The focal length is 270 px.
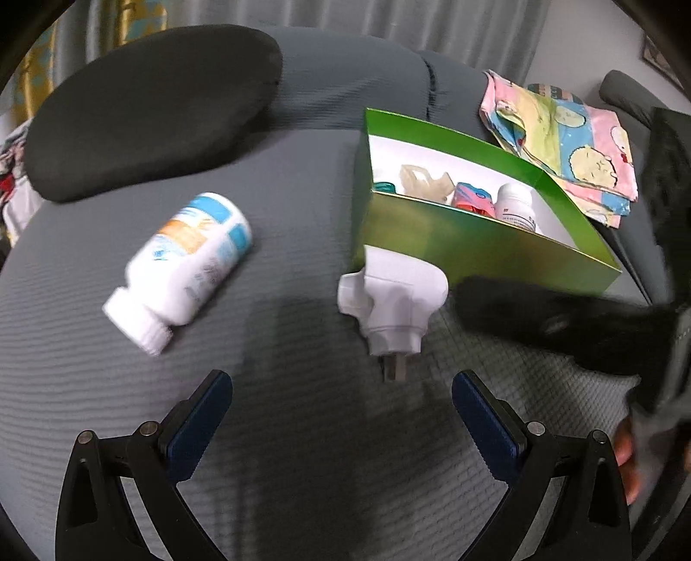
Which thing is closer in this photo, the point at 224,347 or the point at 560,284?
the point at 224,347

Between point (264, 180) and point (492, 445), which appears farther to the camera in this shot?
point (264, 180)

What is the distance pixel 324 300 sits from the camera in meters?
0.172

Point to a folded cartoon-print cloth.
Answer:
[566, 143]

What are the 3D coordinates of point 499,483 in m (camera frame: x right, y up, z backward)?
(0.092, -0.112, -0.107)

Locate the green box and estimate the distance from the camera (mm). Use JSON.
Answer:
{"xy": [475, 246], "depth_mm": 155}

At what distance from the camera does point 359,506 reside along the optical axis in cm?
9.9

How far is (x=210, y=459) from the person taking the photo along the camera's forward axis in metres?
0.101

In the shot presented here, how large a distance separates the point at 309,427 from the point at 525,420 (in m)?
0.142

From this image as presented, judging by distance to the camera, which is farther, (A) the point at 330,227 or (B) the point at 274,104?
(B) the point at 274,104

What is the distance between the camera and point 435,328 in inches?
6.75

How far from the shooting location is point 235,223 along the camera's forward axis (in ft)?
0.473

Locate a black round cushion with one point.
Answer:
[147, 108]

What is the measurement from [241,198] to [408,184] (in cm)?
16.9

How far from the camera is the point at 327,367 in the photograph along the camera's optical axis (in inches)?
5.68

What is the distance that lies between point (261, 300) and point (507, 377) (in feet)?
0.573

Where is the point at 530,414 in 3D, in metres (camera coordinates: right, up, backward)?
(0.129, -0.083, -0.137)

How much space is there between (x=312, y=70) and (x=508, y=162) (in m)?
0.352

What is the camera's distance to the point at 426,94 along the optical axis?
0.429 metres

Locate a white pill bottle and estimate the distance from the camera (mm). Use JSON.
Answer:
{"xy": [186, 268], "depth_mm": 121}

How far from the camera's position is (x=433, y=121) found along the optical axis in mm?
469
